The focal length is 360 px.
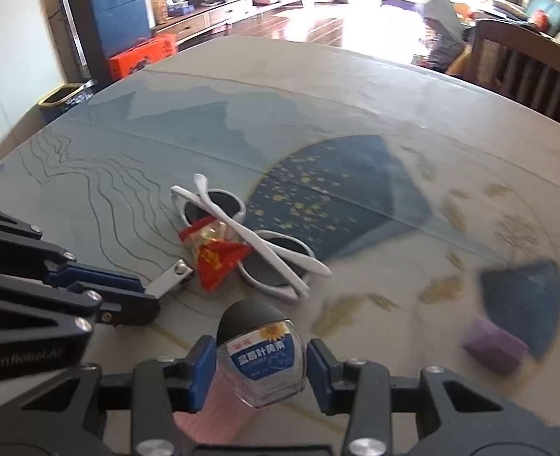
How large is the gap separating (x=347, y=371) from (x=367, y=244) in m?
0.141

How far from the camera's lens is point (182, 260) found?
222mm

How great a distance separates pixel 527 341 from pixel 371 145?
20.7cm

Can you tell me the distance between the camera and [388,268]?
21.6 cm

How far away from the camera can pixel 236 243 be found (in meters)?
0.205

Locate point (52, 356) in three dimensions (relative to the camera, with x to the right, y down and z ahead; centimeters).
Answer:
(-7.8, 4.3, 10.0)

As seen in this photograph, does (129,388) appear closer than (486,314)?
Yes

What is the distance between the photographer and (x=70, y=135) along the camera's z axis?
349mm

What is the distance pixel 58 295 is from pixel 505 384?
0.742 feet

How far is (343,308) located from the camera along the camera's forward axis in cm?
19.7

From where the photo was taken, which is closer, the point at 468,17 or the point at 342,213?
the point at 342,213

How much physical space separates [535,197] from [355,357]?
0.233 m

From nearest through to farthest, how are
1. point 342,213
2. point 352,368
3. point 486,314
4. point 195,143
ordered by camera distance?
point 352,368
point 486,314
point 342,213
point 195,143

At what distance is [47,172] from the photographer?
11.87 inches

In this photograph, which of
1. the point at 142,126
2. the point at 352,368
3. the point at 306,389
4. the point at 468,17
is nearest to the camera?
the point at 352,368

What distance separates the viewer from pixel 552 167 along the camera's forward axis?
0.303m

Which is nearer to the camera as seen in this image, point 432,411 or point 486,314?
point 432,411

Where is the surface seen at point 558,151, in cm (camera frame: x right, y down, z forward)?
(32.9, -9.9, 32.5)

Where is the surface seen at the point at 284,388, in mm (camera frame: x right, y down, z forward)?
(2, 63, 133)

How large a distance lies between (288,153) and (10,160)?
32.1 centimetres

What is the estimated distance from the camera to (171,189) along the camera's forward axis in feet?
0.813

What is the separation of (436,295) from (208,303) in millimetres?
136

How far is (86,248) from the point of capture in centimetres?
23.1
